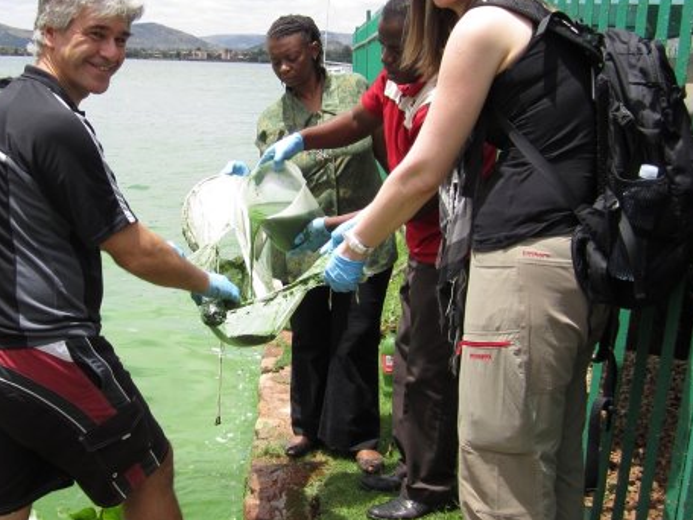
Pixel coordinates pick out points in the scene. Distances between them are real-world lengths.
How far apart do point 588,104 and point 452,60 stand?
341mm

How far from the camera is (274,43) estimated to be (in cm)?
390

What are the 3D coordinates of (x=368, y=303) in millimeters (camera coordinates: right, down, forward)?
(93, 190, 4016)

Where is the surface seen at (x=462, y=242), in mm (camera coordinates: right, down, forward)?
(312, -49, 2495)

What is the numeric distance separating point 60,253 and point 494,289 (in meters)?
1.16

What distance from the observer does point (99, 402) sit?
2.46 metres

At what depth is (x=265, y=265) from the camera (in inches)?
144

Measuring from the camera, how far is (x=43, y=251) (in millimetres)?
2386

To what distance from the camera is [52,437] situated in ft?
8.02

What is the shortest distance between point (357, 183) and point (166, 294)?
496 centimetres

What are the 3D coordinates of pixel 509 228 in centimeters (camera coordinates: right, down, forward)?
(39, -8, 225)

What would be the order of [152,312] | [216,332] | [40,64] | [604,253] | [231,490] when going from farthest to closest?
[152,312]
[231,490]
[216,332]
[40,64]
[604,253]

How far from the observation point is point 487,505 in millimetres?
2353

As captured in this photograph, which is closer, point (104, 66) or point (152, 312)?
point (104, 66)

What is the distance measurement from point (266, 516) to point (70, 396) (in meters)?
1.53

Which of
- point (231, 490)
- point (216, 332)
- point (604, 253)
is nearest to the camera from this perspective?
point (604, 253)

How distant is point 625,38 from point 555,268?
0.57m

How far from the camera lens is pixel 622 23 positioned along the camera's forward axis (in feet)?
8.70

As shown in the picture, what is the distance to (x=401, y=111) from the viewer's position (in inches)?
130

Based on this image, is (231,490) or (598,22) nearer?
(598,22)

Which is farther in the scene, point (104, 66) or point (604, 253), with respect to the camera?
point (104, 66)

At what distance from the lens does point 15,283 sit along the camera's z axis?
2366 millimetres

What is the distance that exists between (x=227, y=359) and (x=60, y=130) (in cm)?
459
